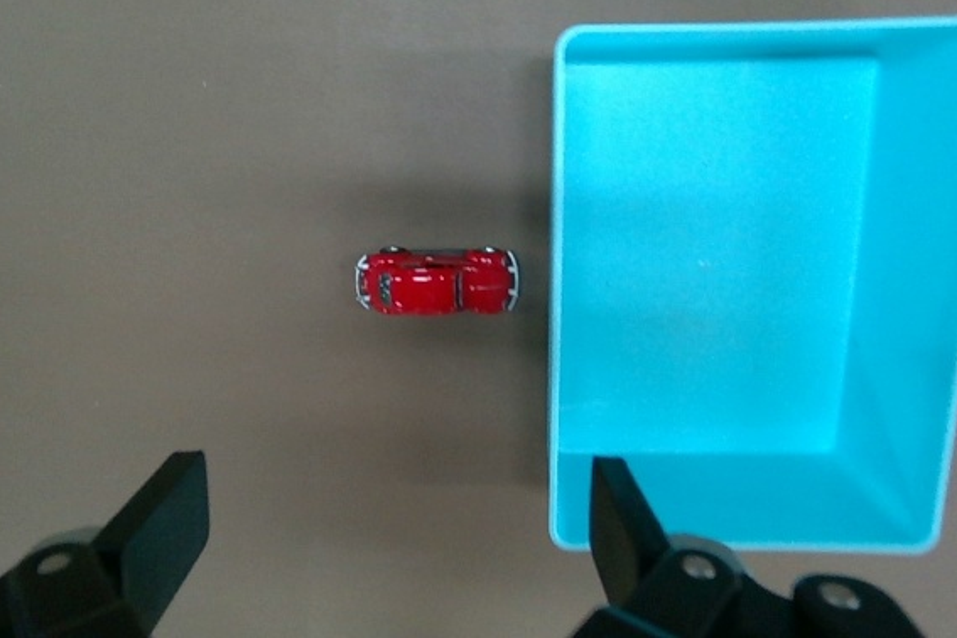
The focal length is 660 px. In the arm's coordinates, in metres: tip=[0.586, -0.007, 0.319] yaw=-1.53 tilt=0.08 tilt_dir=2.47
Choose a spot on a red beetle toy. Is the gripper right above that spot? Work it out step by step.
Red beetle toy: at (436, 284)
Where the gripper would land: (450, 242)
Error right in the picture ≈ -0.008 m
Error up in the picture ≈ -0.022 m
Picture right, in the arm's axes = (cos(yaw), sin(yaw)) = (cos(-1.53), sin(-1.53)) = (0.041, -0.999)
Picture up, in the arm's axes = (-sin(yaw), cos(yaw)) = (0.999, 0.041)
Move = error right × picture right + error up × picture up = -0.008 × (0.041, -0.999) + (-0.022) × (0.999, 0.041) = (-0.022, 0.007) m
Target = tip + move = (0.586, -0.007) + (-0.022, 0.007) = (0.564, 0.000) m
Length of the move = √((-0.022)² + 0.007²) = 0.023 m
Lined up (within 0.02 m)? 0.023 ≥ 0.02, so no
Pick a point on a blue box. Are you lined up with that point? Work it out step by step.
Blue box: at (697, 267)
Where the gripper would land: (450, 242)
Error right in the picture ≈ 0.179 m
Error up in the picture ≈ -0.018 m
Picture right, in the arm's axes = (cos(yaw), sin(yaw)) = (cos(-1.53), sin(-1.53)) = (0.041, -0.999)
Picture up, in the arm's axes = (-sin(yaw), cos(yaw)) = (0.999, 0.041)
Move = error right × picture right + error up × picture up = 0.179 × (0.041, -0.999) + (-0.018) × (0.999, 0.041) = (-0.011, -0.180) m
Target = tip + move = (0.586, -0.007) + (-0.011, -0.180) = (0.575, -0.187) m
Length of the move = √((-0.011)² + (-0.180)²) = 0.180 m
Lined up (within 0.02 m)? 0.180 ≥ 0.02, so no
